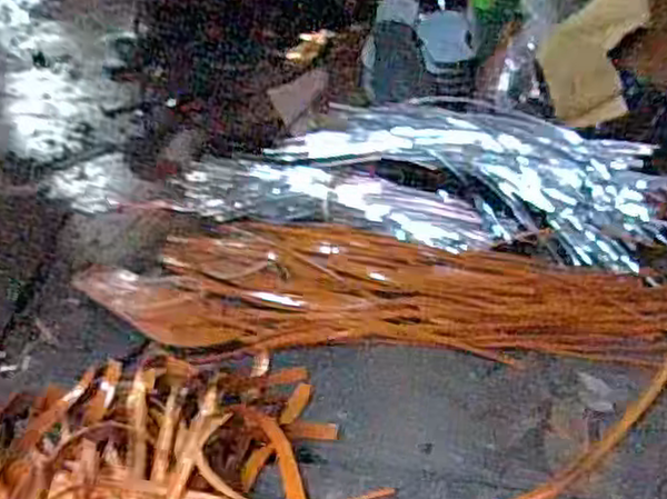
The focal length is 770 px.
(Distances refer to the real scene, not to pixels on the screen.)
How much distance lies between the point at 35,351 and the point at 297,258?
1.140ft

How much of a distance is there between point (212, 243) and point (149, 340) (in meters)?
0.177

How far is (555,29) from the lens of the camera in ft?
3.367

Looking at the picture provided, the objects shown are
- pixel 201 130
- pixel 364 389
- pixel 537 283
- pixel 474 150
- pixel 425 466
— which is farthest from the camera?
pixel 201 130

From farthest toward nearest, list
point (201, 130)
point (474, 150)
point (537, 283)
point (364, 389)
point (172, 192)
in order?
point (201, 130) > point (172, 192) > point (474, 150) > point (537, 283) > point (364, 389)

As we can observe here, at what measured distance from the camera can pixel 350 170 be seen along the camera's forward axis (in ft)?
3.830

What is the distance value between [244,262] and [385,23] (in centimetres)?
60.2

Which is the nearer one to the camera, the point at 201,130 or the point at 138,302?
the point at 138,302

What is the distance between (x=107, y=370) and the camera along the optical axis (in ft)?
2.843

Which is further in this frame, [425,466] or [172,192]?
[172,192]

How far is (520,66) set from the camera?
42.14 inches

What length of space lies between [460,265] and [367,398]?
0.246 metres

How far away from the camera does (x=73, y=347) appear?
3.156ft

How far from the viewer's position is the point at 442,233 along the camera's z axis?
1050 millimetres

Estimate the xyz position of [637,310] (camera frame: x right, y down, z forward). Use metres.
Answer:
(0.373, 0.074, 0.915)

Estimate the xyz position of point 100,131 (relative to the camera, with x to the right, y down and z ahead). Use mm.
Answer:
(-410, -206, 1420)

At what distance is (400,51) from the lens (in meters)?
1.362

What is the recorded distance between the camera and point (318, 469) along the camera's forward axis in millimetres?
754

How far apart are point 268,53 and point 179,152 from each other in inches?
12.12

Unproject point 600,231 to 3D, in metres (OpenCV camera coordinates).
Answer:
(0.342, -0.023, 0.964)

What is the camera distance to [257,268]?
1.023 meters

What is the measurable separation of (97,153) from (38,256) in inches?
11.98

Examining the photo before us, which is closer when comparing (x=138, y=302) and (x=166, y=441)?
(x=166, y=441)
